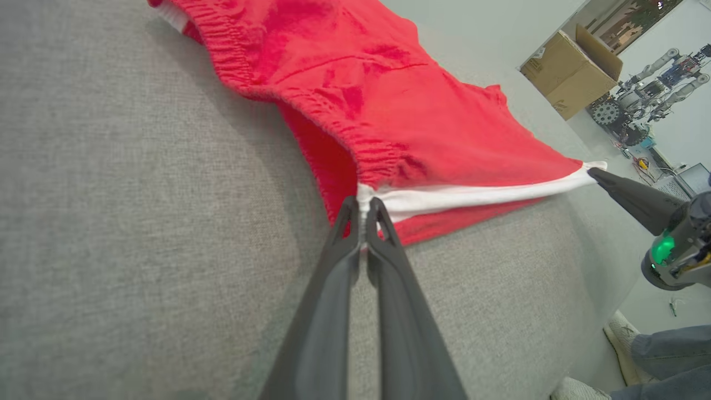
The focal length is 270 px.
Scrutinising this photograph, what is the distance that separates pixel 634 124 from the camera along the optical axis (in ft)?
6.803

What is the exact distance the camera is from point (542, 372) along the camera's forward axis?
17.5 centimetres

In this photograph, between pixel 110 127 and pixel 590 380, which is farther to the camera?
pixel 590 380

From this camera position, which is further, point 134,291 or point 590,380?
point 590,380

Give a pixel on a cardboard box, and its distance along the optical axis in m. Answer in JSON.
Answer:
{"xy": [571, 73], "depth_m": 0.941}

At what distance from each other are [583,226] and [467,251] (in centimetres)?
20.7

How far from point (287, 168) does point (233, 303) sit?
0.069 metres

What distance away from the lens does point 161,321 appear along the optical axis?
0.090 metres

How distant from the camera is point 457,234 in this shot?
17.9 cm

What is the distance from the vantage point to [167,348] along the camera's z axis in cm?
8.8

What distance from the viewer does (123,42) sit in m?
0.131

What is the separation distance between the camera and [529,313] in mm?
186

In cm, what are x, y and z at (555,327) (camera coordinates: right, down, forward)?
(15.4, 10.4, 19.7)

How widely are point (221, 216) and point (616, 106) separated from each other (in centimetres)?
296.7

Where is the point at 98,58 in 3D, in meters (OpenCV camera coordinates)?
(-0.121, -0.063, 0.120)

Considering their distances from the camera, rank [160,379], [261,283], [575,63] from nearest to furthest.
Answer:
[160,379] < [261,283] < [575,63]

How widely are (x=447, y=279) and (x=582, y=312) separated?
0.546ft

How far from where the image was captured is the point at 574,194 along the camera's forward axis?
306 millimetres
